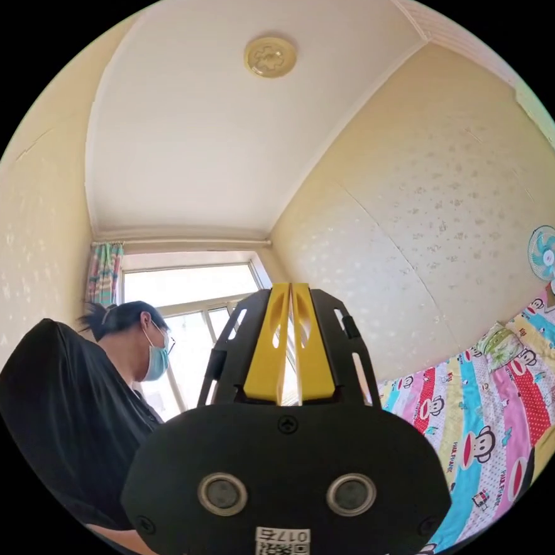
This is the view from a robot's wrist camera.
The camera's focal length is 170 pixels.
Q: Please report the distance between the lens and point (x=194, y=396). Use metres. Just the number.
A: 1.34
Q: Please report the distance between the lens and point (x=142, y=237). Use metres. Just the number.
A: 1.73
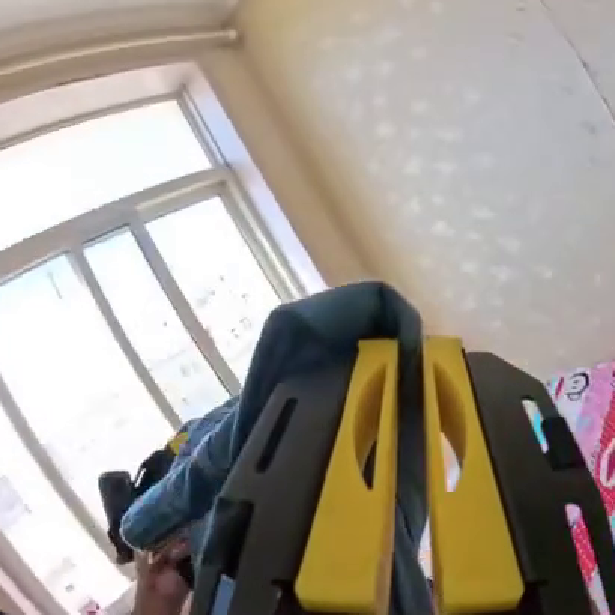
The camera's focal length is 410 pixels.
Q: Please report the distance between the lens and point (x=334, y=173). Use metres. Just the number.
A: 2.17
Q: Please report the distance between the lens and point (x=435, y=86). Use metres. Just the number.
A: 1.56
